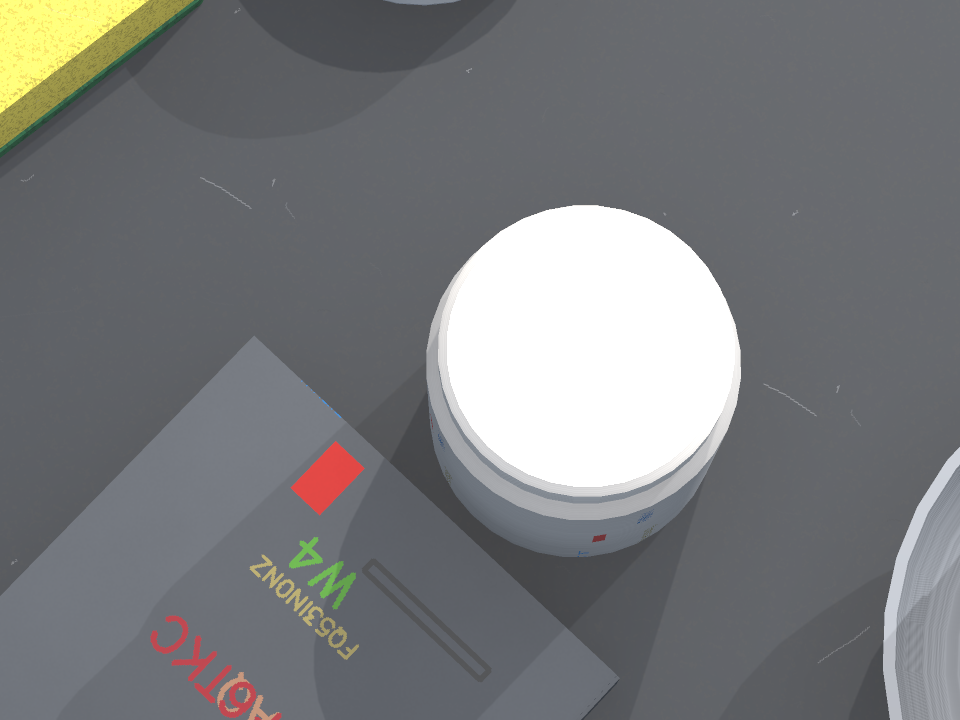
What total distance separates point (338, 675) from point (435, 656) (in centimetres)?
2.5

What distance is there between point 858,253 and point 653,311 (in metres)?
0.12

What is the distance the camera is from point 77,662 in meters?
0.78

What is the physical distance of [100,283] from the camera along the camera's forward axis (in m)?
0.81

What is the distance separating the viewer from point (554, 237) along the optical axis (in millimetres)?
719

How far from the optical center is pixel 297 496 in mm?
786

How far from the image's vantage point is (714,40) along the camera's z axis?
82.7 centimetres

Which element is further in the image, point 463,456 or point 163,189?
point 163,189

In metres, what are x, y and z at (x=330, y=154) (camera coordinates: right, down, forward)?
(-0.040, -0.055, 0.821)

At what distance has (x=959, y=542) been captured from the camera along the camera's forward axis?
2.560 feet

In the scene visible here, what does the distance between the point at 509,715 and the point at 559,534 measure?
5.3 centimetres

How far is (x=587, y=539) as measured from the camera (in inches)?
29.97

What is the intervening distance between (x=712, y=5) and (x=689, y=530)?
142mm

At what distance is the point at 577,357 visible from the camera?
0.71 meters

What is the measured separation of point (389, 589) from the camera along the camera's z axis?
0.78 m

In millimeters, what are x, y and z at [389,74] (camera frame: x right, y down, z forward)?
(-24, -76, 825)

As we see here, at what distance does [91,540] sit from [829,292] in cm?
20.4

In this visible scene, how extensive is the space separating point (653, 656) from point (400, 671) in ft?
0.22

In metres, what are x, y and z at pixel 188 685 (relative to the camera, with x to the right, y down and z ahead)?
(-0.073, 0.082, 0.777)

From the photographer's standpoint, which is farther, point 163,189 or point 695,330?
point 163,189
